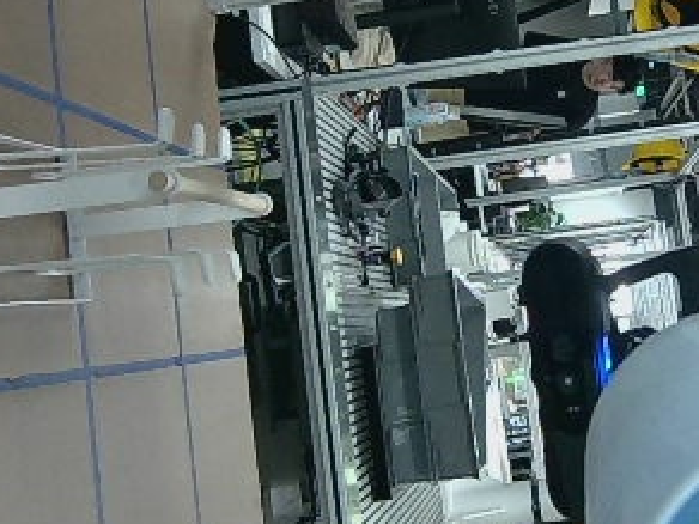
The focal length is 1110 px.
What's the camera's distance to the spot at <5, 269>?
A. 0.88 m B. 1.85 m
A
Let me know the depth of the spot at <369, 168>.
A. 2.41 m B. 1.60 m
A
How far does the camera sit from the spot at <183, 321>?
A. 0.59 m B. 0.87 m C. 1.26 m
C
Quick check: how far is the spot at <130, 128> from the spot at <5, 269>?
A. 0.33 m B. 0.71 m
A
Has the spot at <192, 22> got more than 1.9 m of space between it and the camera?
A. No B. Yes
A
